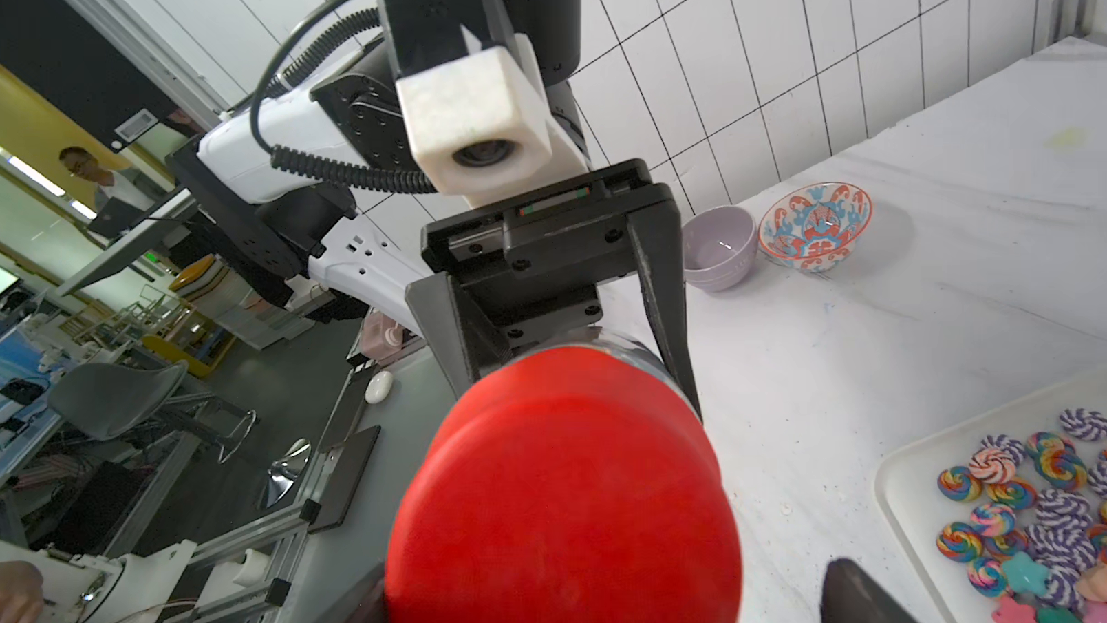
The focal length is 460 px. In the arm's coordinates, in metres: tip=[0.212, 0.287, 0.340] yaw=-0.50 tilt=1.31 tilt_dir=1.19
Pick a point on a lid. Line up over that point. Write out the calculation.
Lid: pixel (566, 535)
Spot straight below the gripper: (618, 583)
Offset right in the picture ~ 0.004 m
Offset up in the picture ~ -0.003 m
Picture right, in the arm's axes = (cos(yaw), sin(yaw)) = (cos(-0.50), sin(-0.50)) = (0.878, -0.479)
Picture up, in the arm's axes = (-sin(yaw), cos(yaw)) = (0.479, 0.878)
Move = offset right * picture right + offset up * picture up = 0.004 * (0.878, -0.479) + (-0.003) * (0.479, 0.878) = (0.002, -0.005) m
New position = tip + move = (0.212, 0.287) + (0.002, -0.005) = (0.214, 0.282) m
Distance to move = sqrt(0.002**2 + (-0.005)**2) = 0.005 m
Lined up already (within 0.02 m)? 0.005 < 0.02, so yes
